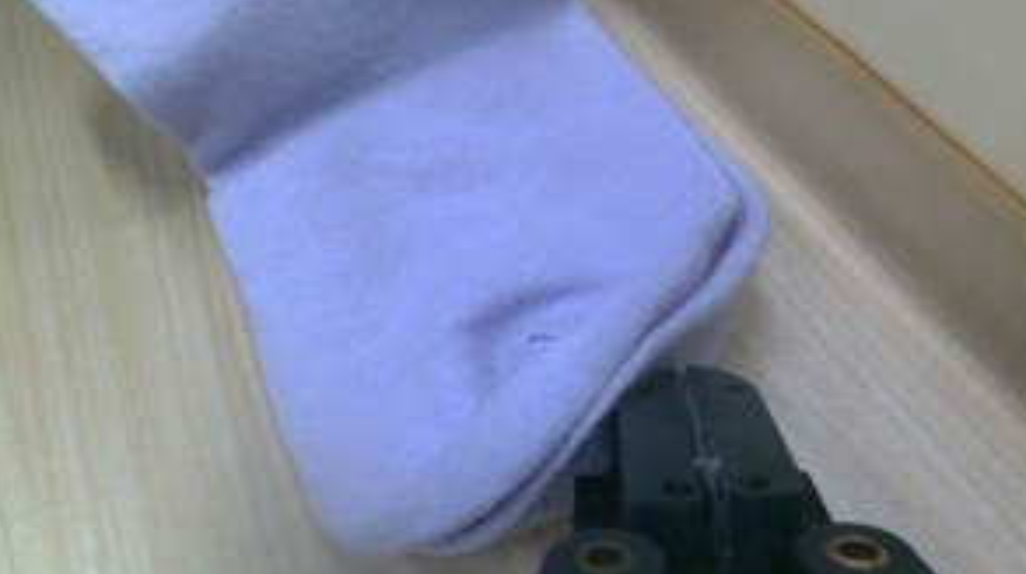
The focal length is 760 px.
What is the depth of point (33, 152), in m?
0.163
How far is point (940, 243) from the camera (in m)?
0.129
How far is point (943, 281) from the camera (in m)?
0.125
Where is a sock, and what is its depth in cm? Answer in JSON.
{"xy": [488, 225], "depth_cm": 12.3}
